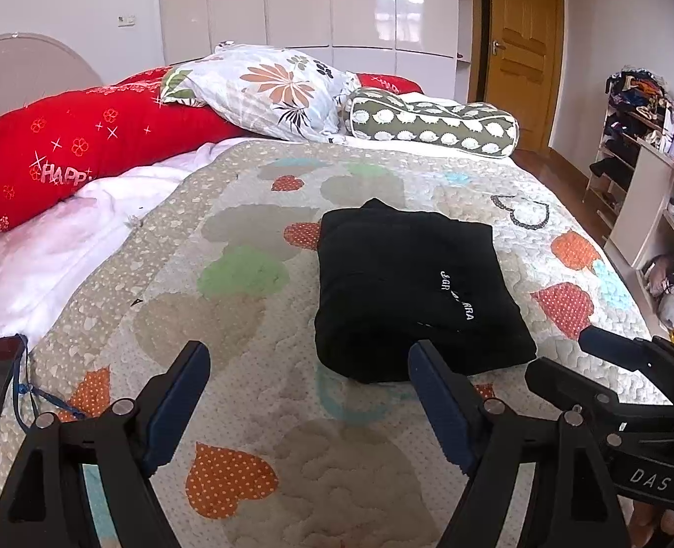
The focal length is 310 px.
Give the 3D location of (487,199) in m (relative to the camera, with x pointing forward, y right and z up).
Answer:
(0.429, 0.239, 0.114)

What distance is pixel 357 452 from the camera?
179 millimetres

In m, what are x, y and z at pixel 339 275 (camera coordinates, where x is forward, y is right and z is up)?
(0.229, 0.002, -0.001)

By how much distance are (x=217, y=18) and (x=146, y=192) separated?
2020 millimetres

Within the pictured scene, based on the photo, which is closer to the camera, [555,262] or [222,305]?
[222,305]

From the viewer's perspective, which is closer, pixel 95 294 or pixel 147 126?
pixel 95 294

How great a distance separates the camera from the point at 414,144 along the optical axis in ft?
2.015

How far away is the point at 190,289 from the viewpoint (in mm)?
288

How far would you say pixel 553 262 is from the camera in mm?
315

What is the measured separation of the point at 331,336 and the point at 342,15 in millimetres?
2147

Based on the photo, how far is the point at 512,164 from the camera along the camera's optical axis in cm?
61.9

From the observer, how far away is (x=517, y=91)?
6.702 ft

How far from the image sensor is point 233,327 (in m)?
0.255

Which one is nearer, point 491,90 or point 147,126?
point 147,126

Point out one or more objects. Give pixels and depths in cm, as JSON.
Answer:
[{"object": "black pants", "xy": [414, 284], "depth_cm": 23.0}, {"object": "heart-patterned quilt", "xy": [274, 432], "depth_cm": 18.8}, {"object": "floral pillow", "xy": [274, 95], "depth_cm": 57.2}, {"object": "green patterned bolster", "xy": [434, 122], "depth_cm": 59.0}, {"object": "red bolster", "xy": [61, 155], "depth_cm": 38.8}]

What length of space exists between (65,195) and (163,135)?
0.265 m

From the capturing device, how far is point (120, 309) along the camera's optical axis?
0.256m

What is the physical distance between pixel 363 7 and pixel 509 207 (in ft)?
6.278
